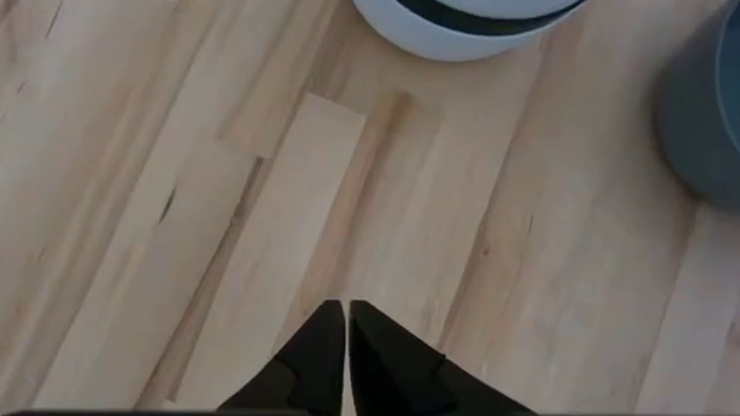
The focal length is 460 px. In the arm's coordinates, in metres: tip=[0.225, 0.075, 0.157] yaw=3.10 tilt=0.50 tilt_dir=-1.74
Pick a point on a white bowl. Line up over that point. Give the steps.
White bowl: at (439, 43)
Going straight down, the gripper lands at: (310, 319)
Error right in the picture ≈ 0.069 m
Error up in the picture ≈ 0.151 m
Picture right, in the arm's axes = (cos(yaw), sin(yaw)) = (cos(3.10), sin(3.10)) = (-0.999, 0.042)
Picture up, in the arm's axes = (-sin(yaw), cos(yaw)) = (-0.042, -0.999)
Move = error right × picture right + error up × picture up = 0.069 × (-0.999, 0.042) + 0.151 × (-0.042, -0.999) = (-0.075, -0.148) m
New position = tip + move = (0.225, 0.075) + (-0.075, -0.148) = (0.150, -0.073) m
Length of the move = √((-0.075)² + (-0.148)²) = 0.166 m
Lined up to begin with (within 0.02 m)? 0.166 ≥ 0.02, so no
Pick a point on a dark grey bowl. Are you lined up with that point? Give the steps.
Dark grey bowl: at (710, 87)
Going straight down, the gripper lands at: (310, 319)
Error right in the picture ≈ 0.222 m
Error up in the picture ≈ 0.128 m
Picture right, in the arm's axes = (cos(yaw), sin(yaw)) = (cos(3.10), sin(3.10)) = (-0.999, 0.042)
Picture up, in the arm's axes = (-sin(yaw), cos(yaw)) = (-0.042, -0.999)
Move = error right × picture right + error up × picture up = 0.222 × (-0.999, 0.042) + 0.128 × (-0.042, -0.999) = (-0.227, -0.119) m
New position = tip + move = (0.225, 0.075) + (-0.227, -0.119) = (-0.002, -0.044) m
Length of the move = √((-0.227)² + (-0.119)²) = 0.256 m
Lined up (within 0.02 m)? 0.256 ≥ 0.02, so no
